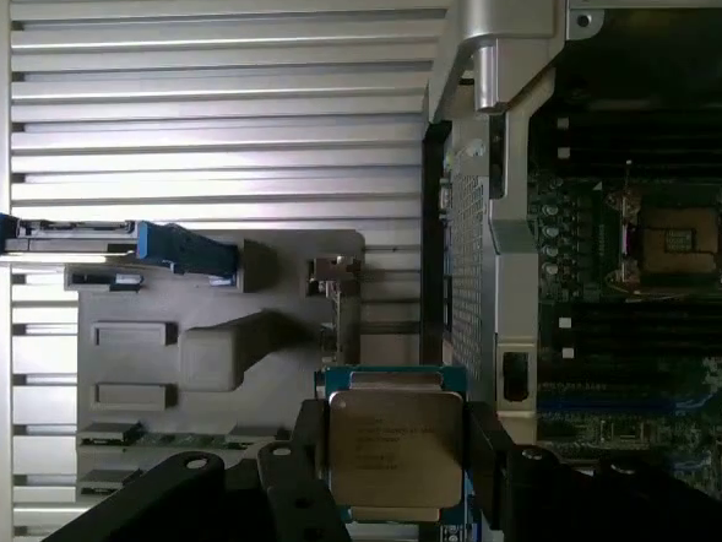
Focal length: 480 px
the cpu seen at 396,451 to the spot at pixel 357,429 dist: 0.5 inches
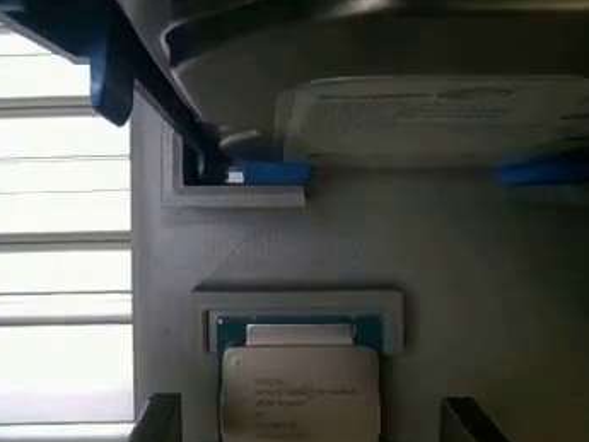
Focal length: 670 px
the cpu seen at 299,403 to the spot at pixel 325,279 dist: 1.4 inches
